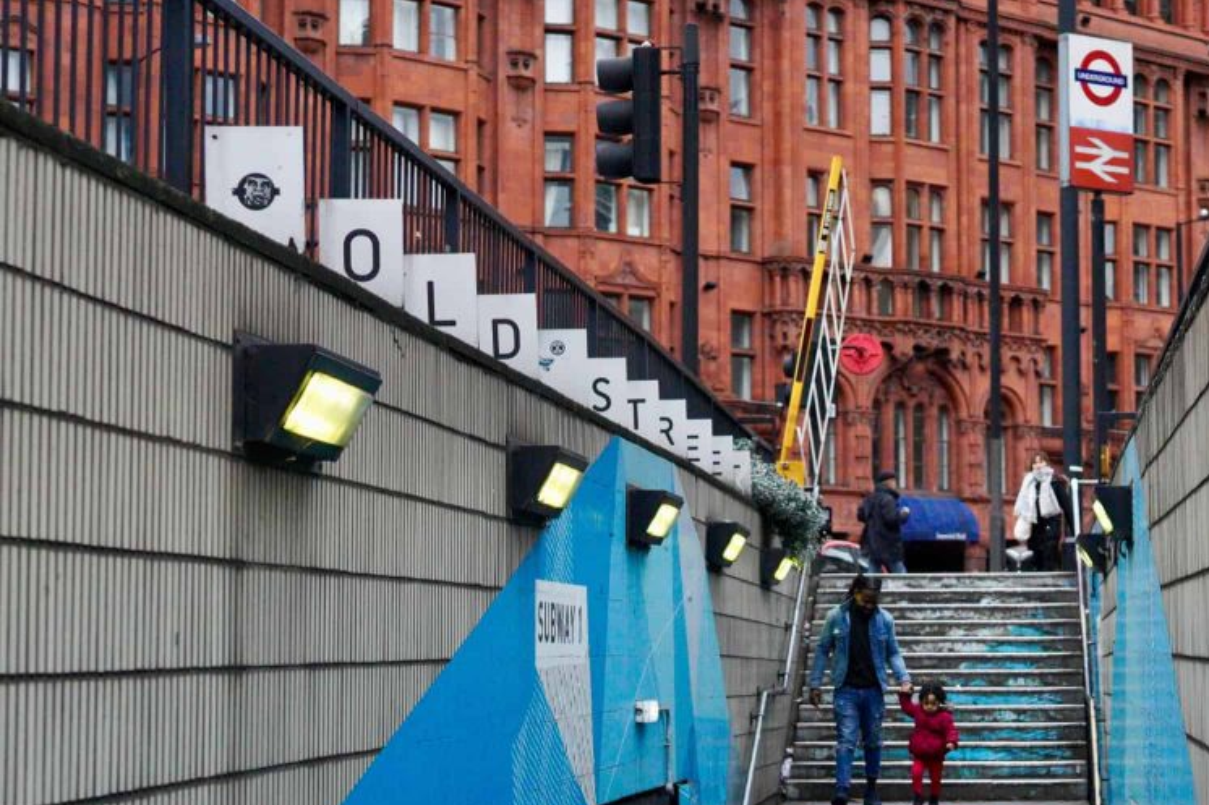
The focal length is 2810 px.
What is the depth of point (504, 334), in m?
12.375
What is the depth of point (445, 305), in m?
11.258
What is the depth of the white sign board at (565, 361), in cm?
1431.2
